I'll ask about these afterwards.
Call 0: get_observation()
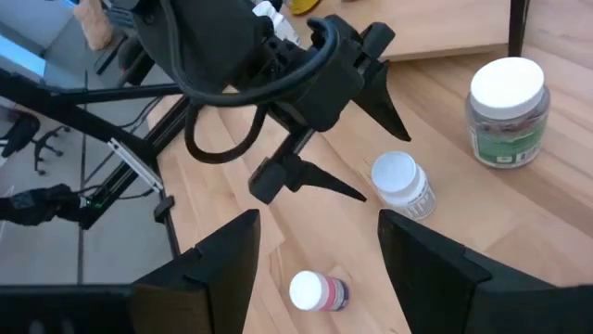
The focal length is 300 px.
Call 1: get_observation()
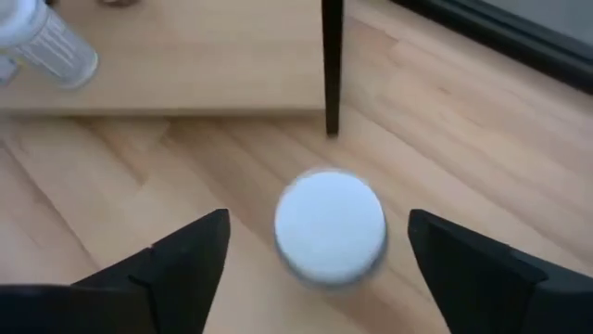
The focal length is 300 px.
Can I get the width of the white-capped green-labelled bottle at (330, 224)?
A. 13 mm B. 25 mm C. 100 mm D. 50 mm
D.

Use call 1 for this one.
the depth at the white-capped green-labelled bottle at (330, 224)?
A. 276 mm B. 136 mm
B.

